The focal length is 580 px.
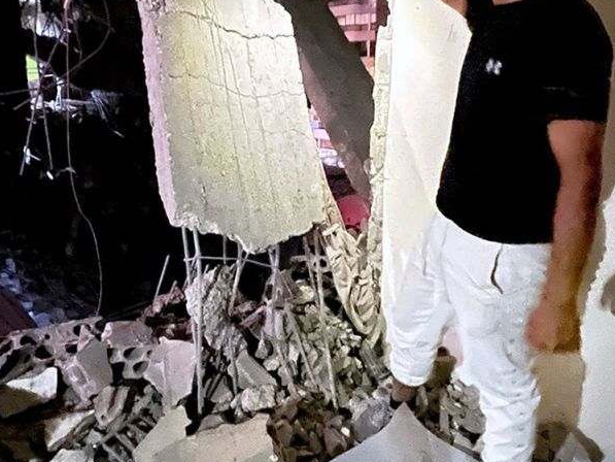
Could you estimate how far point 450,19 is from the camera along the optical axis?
5.40 feet

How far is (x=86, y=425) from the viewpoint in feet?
6.34

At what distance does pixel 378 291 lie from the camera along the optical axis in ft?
7.48

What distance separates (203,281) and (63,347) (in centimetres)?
57

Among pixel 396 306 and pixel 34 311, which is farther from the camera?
pixel 34 311

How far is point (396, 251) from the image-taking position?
208 cm

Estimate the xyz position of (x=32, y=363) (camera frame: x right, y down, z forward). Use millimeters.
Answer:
(-969, 451, 2090)

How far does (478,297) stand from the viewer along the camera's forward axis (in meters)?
1.41

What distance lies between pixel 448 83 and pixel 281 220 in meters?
0.68

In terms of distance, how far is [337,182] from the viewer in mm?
4681

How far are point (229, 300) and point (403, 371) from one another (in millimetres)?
689

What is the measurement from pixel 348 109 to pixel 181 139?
37.6 inches

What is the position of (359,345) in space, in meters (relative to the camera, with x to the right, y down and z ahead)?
(0.19, 0.42, 2.32)

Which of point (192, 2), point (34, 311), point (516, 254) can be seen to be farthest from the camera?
point (34, 311)

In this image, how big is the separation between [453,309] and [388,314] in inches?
23.9

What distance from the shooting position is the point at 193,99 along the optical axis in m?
1.70

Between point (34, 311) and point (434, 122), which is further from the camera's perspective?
point (34, 311)

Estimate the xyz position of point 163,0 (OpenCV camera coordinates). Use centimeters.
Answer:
(-43, -68, 163)

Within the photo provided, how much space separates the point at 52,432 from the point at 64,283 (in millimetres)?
2463

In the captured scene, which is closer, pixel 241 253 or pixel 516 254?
pixel 516 254

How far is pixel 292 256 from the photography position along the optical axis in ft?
8.44

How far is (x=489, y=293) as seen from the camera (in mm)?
1383

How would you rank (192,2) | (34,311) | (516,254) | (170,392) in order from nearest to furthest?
(516,254) < (192,2) < (170,392) < (34,311)
